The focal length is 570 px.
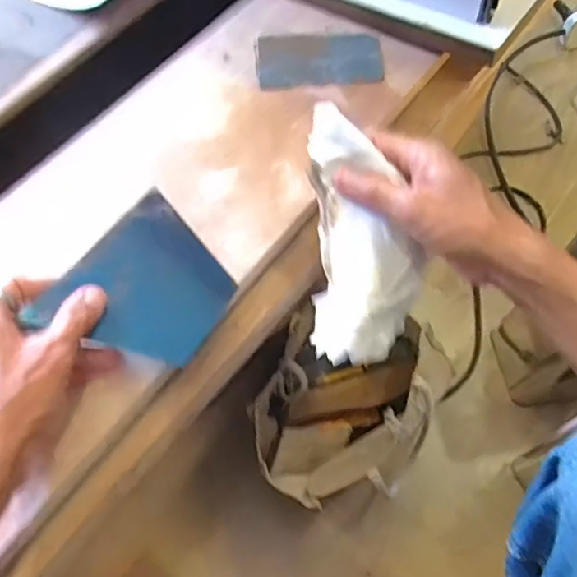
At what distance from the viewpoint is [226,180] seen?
0.48 meters

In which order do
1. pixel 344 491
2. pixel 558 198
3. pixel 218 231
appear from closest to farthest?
1. pixel 218 231
2. pixel 344 491
3. pixel 558 198

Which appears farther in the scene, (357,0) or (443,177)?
(357,0)

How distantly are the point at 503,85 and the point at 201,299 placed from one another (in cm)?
74.6

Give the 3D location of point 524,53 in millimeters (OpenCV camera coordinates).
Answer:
(388, -387, 941)

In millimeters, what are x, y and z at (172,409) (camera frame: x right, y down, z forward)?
(-81, 85, 400)

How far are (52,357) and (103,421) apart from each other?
0.08 m

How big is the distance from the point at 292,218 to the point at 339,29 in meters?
0.23

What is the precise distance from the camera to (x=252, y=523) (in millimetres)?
630

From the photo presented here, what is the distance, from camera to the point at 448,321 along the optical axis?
756mm

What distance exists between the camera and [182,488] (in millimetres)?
639

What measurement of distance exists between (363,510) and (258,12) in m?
0.55

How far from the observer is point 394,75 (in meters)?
0.53

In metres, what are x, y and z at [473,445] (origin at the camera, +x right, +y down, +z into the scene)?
(0.228, 0.194, 0.704)

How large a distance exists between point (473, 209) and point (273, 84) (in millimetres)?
259

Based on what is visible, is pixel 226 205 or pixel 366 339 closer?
pixel 366 339

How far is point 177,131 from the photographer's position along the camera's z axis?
50.8 cm

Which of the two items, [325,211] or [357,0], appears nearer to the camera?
[325,211]

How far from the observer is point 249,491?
63.9cm

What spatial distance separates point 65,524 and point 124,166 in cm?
28.3

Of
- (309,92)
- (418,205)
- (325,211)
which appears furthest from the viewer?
(309,92)

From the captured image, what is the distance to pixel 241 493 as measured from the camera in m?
0.64

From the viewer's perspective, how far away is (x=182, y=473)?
643 mm
